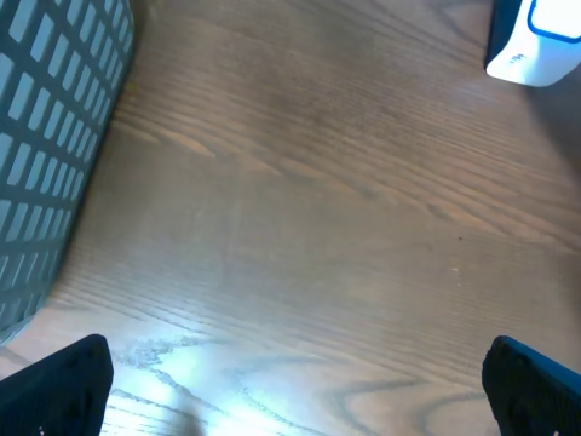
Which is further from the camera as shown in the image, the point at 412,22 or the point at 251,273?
the point at 412,22

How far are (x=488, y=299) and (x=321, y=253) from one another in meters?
0.20

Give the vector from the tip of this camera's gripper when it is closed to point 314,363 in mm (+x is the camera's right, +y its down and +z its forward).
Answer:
(25, 124, 328)

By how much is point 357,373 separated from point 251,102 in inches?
12.62

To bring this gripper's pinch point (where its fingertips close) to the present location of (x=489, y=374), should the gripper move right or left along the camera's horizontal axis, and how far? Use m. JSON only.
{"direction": "right", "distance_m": 0.048}

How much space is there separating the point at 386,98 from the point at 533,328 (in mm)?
320

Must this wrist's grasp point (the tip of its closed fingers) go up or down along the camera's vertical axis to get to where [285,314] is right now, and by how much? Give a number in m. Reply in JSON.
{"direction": "down", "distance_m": 0.070}

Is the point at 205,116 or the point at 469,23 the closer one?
the point at 205,116

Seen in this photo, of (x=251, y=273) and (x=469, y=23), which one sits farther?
(x=469, y=23)

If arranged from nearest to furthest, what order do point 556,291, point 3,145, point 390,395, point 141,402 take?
point 3,145
point 141,402
point 390,395
point 556,291

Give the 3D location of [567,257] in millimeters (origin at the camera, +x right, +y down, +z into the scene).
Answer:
(334, 48, 466)

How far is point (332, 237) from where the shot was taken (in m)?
0.43

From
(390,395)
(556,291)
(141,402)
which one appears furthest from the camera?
(556,291)

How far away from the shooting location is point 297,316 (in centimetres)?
42.5

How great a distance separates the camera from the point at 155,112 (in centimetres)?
42.4

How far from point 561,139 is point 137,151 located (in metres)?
0.50

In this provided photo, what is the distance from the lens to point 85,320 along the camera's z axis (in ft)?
1.31

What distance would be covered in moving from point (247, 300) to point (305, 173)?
0.498ft

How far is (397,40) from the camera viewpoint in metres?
0.46

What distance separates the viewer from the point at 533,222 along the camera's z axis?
0.46 meters

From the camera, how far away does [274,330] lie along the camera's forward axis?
1.381 feet

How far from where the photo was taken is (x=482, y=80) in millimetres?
471

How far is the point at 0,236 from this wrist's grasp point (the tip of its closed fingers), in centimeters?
23.7

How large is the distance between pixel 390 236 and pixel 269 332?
0.17m

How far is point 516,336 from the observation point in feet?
1.48

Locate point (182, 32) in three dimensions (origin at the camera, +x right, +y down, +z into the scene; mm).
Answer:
(-120, -205, 434)

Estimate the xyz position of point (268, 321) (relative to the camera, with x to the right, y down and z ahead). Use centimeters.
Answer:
(-2.4, 11.1, 42.1)
